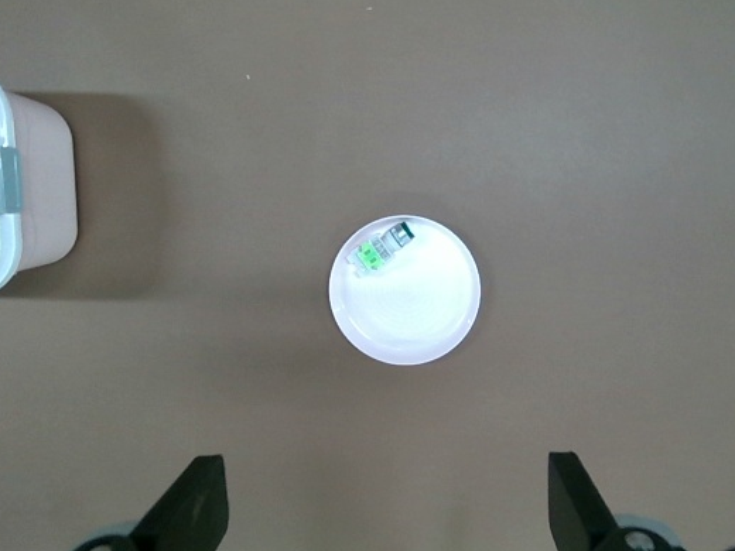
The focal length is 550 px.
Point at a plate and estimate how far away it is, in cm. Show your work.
Location: (406, 312)
Edges: (404, 215), (404, 365)
Apparent size = 365 − 215 = 150 px
True size ≈ 18.4 cm
Depth = focal length × true size / apparent size = 550 × 18.4 / 150 = 67.5 cm
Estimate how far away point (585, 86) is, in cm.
64.8
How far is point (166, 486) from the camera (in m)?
0.727
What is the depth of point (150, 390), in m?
0.712
